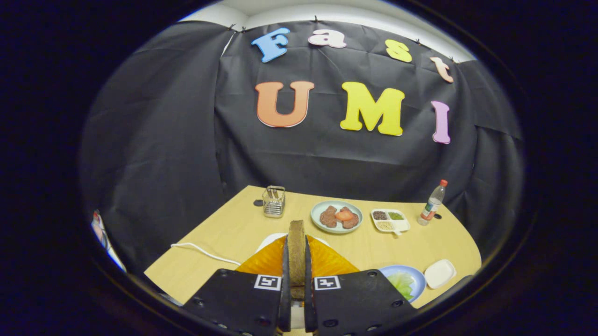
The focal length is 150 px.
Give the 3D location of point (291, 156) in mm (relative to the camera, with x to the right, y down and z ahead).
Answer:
(-64, -92, 803)

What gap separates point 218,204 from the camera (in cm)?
85.2

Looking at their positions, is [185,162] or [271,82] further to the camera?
[271,82]

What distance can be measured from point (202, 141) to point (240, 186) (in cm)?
40.5

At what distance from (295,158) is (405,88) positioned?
32.58 inches

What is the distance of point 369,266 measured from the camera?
0.306 meters

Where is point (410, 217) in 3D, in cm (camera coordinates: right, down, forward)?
(49.5, 24.1, 52.9)

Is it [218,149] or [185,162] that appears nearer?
[185,162]

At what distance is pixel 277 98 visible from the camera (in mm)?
727

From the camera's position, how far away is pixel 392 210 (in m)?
0.570

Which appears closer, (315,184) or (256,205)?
(256,205)

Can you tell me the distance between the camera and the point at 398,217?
51.6cm

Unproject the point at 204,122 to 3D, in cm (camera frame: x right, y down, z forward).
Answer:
(-54.3, -31.1, 65.6)

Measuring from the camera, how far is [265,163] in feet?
2.707

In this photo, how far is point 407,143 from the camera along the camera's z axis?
27.03 inches

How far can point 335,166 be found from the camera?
787mm

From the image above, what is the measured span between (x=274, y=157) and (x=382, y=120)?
0.645 meters

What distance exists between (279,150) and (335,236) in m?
0.569

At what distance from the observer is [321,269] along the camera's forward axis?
0.257 feet

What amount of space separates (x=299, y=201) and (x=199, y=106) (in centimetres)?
78.5

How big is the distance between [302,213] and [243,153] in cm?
52.3
